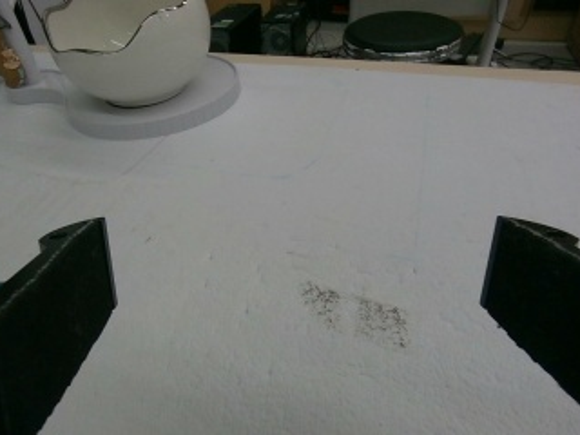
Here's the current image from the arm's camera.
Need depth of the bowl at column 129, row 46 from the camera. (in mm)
Roughly 277 mm.
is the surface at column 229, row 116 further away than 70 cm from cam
No.
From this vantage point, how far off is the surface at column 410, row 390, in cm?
Roughly 16 cm.
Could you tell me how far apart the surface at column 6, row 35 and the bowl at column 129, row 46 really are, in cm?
Roughly 19 cm.
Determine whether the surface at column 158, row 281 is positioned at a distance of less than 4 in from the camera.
No.
